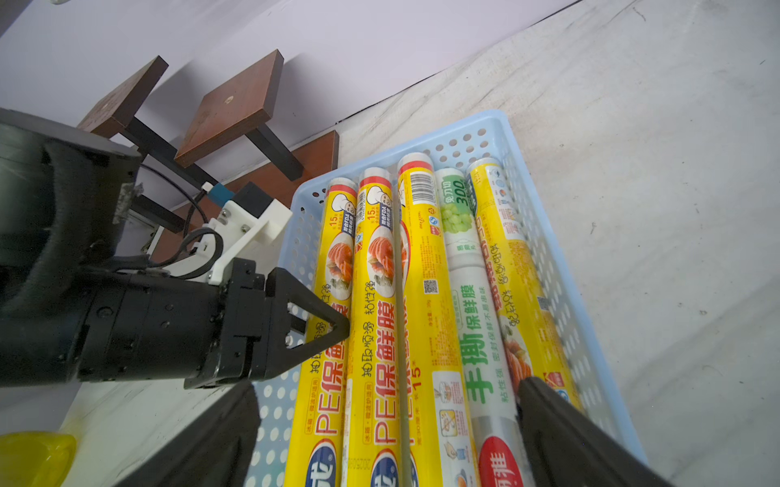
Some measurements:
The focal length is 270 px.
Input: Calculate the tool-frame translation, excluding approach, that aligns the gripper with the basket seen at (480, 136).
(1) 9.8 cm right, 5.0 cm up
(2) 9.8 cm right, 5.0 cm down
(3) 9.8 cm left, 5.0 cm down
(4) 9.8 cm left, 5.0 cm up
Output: 1
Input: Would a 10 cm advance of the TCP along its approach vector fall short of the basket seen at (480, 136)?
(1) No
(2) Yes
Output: 2
